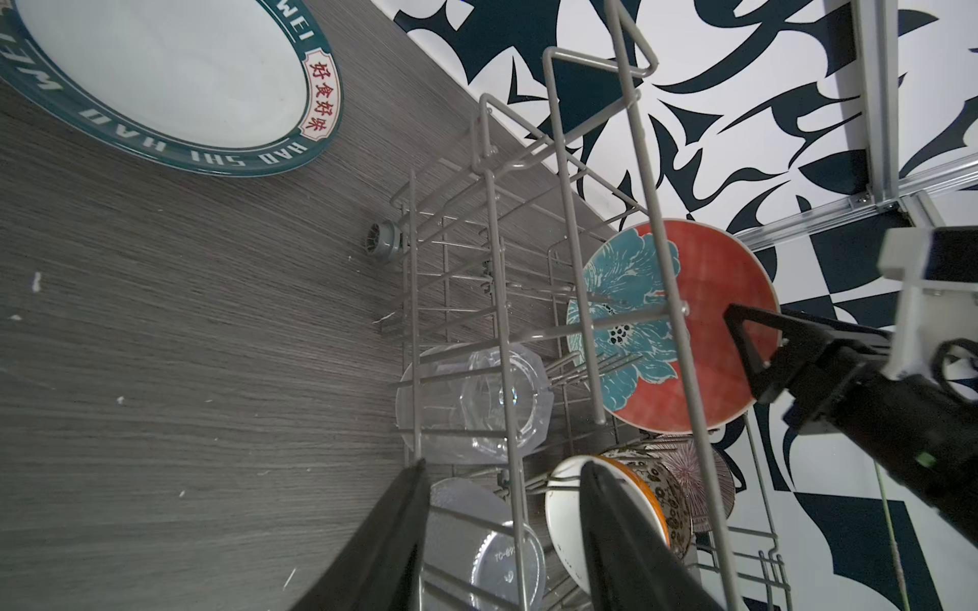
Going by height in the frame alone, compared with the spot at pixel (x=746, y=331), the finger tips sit lower.
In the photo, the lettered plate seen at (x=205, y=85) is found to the left of the gripper.
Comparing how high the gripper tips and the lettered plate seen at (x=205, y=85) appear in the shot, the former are lower.
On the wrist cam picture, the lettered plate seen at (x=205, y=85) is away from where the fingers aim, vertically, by 10 centimeters up.
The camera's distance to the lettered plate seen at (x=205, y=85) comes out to 24 centimeters.
